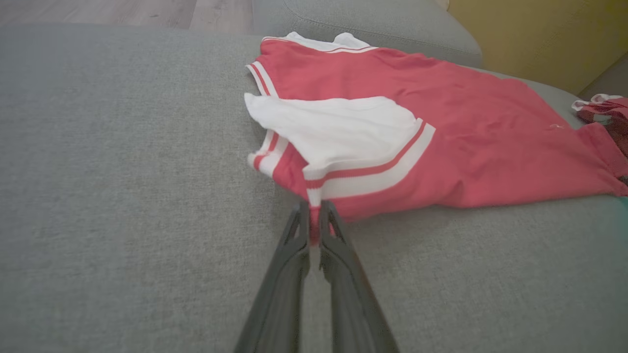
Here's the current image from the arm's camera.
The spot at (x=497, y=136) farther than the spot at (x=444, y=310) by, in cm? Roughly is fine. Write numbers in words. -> ten centimetres
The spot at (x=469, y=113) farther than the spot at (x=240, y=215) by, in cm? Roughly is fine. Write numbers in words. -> eleven centimetres
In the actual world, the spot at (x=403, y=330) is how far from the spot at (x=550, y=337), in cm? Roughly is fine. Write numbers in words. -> eleven centimetres
